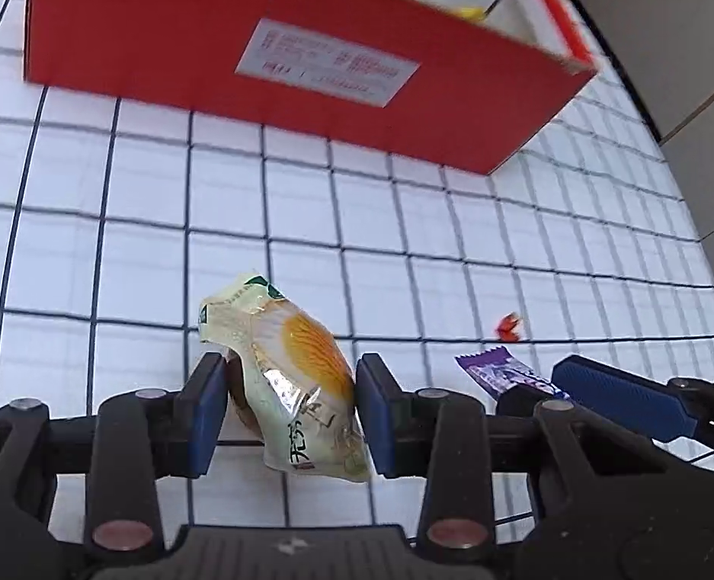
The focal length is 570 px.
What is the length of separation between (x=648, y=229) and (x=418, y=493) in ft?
1.077

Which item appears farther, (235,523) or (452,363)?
(452,363)

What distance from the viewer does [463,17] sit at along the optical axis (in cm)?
22.9

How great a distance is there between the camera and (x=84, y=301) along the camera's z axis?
0.212 metres

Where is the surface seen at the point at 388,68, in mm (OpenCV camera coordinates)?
(17, -105, 259)

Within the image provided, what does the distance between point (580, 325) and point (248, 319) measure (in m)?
0.258

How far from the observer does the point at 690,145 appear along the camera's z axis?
1871 mm

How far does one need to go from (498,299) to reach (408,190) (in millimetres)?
82

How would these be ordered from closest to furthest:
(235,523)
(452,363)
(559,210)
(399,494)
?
(235,523)
(399,494)
(452,363)
(559,210)

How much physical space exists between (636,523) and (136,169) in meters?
0.246

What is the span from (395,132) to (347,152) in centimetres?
2.9

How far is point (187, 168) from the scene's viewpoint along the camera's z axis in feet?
0.853

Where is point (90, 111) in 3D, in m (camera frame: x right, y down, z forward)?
(-0.129, -0.086, 0.246)

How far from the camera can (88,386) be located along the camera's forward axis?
0.654 feet

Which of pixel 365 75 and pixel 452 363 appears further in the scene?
pixel 452 363

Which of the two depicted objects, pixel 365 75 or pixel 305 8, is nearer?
pixel 305 8

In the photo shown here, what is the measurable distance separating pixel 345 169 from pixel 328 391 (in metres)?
0.184

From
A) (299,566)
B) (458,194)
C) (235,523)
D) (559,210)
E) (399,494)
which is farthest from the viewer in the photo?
(559,210)

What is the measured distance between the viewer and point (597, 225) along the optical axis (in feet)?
1.331

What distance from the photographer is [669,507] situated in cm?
6.4

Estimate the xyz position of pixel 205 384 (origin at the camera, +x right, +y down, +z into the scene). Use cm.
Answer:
(-3.3, 2.1, 12.2)

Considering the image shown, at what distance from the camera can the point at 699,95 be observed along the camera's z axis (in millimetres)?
1803

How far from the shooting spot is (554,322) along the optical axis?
0.336 metres
